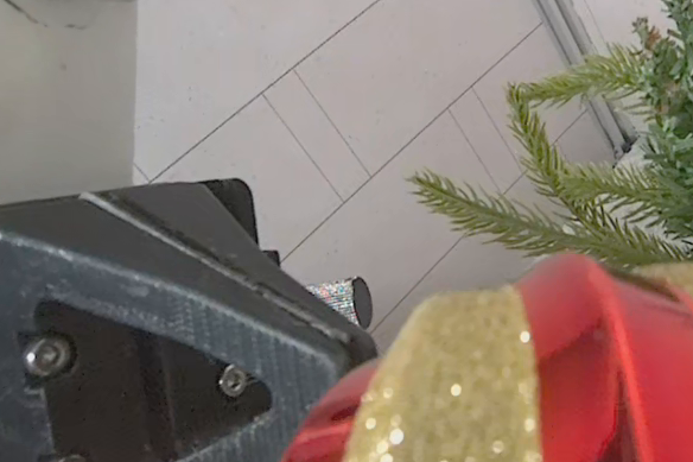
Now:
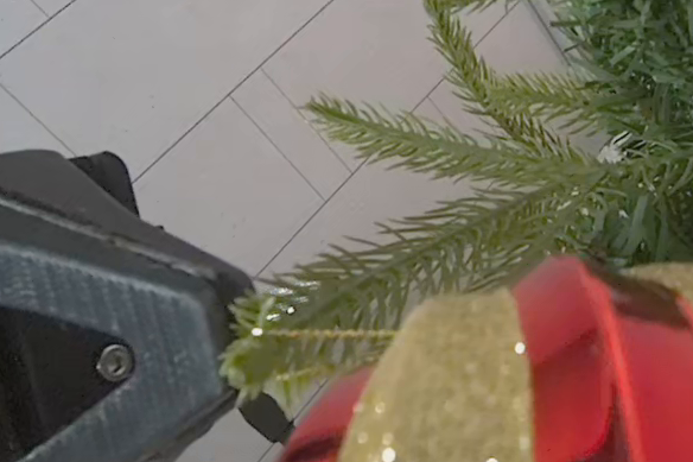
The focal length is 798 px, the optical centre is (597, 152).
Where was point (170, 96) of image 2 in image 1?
[206, 90]
